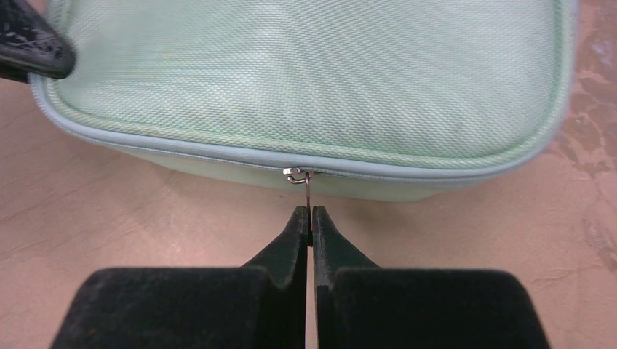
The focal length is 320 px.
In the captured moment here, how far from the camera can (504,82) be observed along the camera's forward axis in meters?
0.123

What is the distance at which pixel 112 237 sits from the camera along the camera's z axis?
0.702 ft

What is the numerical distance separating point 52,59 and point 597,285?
12.96 inches

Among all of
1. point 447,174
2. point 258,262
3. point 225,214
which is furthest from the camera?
point 225,214

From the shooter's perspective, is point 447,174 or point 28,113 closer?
point 447,174

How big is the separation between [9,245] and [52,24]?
0.536 ft

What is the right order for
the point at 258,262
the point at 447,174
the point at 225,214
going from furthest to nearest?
1. the point at 225,214
2. the point at 447,174
3. the point at 258,262

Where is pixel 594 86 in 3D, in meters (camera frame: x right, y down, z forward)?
(0.198, -0.067, 0.221)

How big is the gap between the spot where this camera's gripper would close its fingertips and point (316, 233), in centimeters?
4.0

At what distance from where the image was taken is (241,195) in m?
0.216

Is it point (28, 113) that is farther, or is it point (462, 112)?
point (28, 113)

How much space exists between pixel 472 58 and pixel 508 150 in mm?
40

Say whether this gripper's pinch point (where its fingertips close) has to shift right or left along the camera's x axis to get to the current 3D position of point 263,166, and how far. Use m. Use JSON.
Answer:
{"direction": "left", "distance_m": 0.018}

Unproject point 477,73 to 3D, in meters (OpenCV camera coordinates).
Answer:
(0.065, -0.042, 0.125)

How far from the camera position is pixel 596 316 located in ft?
0.663

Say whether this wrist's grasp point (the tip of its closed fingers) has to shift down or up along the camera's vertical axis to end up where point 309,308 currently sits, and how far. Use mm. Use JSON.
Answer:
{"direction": "down", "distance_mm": 19}

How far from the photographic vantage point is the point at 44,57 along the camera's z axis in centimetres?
13.3

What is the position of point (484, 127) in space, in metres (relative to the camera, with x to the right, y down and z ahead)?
(0.065, -0.020, 0.120)

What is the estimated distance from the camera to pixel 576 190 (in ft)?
0.697

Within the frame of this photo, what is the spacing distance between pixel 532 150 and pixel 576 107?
0.489 ft

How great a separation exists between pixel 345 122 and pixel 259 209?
11.3cm

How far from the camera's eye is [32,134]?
0.735ft

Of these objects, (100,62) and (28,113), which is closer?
(100,62)

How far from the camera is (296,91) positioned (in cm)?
12.4

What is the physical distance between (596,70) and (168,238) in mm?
322

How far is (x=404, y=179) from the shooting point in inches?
4.79

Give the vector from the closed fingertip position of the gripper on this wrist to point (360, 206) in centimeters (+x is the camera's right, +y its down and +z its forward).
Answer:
(3.2, 0.2, 6.2)
